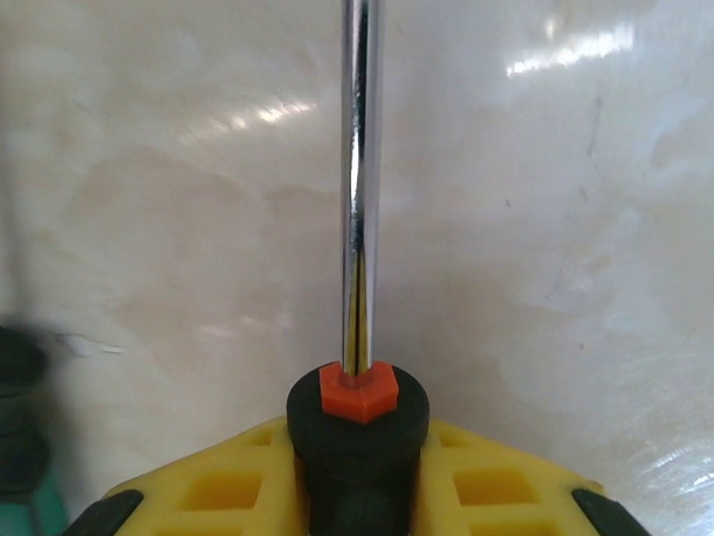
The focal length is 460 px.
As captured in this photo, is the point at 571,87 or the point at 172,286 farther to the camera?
the point at 172,286

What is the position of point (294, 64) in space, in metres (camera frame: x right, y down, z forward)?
(-0.011, -0.036, 0.082)

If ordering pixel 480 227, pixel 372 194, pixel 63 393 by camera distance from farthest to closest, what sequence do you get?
pixel 63 393 → pixel 480 227 → pixel 372 194

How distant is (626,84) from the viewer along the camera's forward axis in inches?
3.02

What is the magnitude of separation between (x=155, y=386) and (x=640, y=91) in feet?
0.40

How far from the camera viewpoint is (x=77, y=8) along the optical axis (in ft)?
0.27

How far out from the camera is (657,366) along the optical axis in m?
0.10

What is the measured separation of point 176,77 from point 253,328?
5.4cm

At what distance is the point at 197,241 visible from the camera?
0.10 metres

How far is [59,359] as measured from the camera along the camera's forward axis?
11.7 centimetres

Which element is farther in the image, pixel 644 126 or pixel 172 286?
pixel 172 286

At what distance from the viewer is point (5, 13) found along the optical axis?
84mm

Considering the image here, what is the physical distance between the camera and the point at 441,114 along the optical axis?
82mm

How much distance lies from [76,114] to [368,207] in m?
0.07

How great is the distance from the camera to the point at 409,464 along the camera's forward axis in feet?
0.24

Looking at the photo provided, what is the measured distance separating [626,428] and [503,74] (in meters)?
0.08

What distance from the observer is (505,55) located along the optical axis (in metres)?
0.08

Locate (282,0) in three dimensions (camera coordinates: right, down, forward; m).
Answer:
(-0.013, -0.046, 0.078)

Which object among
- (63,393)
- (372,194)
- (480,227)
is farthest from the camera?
(63,393)

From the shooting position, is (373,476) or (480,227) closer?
(373,476)

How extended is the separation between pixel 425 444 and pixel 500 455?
0.040 ft

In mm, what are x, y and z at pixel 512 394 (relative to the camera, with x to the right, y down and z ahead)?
(35, 29, 105)

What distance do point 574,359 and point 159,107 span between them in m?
0.10
